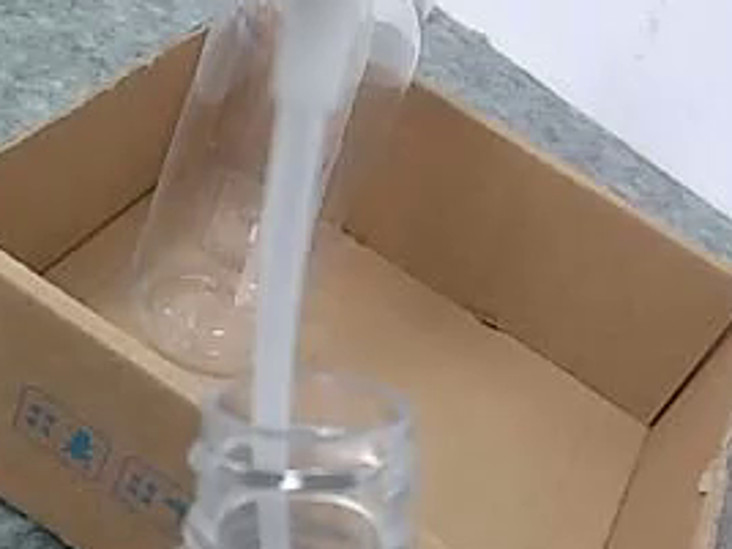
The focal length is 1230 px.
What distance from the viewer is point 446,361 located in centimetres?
33.7

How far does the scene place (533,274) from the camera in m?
0.344

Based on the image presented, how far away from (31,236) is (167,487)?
0.081 metres

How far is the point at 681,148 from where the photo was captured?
18.70 inches

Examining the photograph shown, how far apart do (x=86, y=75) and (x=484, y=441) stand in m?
0.163

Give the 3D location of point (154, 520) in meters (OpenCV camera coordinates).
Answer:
(-0.040, 0.047, 0.230)

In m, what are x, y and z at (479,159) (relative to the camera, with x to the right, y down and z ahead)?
(0.030, -0.030, 0.333)

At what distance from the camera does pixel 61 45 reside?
0.380m

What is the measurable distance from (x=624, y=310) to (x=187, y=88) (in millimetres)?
130

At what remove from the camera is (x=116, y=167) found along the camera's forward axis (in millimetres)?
304

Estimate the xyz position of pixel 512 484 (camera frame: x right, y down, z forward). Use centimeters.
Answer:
(3.7, 5.4, 31.1)

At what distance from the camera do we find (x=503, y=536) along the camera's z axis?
0.297 meters

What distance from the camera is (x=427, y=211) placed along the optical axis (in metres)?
0.346

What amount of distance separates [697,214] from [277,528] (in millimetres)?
381

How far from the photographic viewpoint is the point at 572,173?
33.0 cm

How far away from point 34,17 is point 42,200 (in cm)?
12.9

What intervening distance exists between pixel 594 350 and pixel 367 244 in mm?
71

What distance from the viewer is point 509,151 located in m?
0.329
